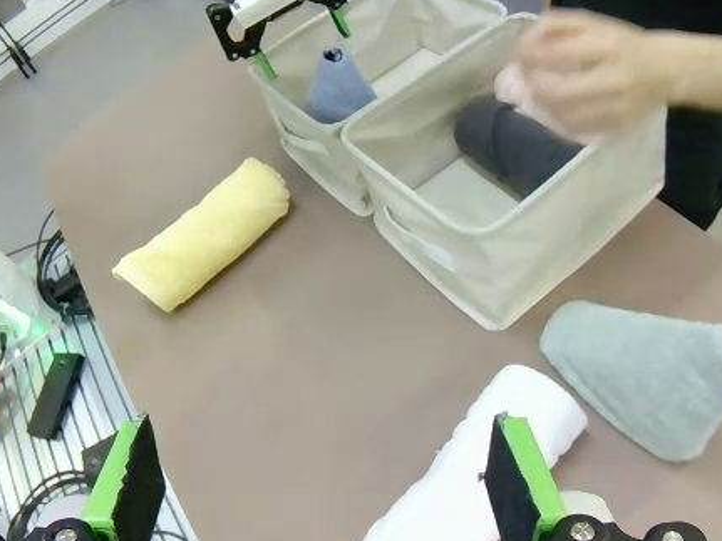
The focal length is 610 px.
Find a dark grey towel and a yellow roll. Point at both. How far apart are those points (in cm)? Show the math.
Dark grey towel: at (505, 143), depth ≈ 61.6 cm
Yellow roll: at (185, 257), depth ≈ 70.1 cm
Gap across the image ≈ 37.4 cm
Depth gap = 70.1 − 61.6 = 8.5 cm
Total distance = √(gap across the image² + depth gap²) = √(37.4² + 8.5²) = 38.4 cm
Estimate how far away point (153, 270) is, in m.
0.69
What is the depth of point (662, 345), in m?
0.36
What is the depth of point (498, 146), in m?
0.62
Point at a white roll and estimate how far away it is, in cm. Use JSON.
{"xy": [438, 533], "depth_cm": 41.7}
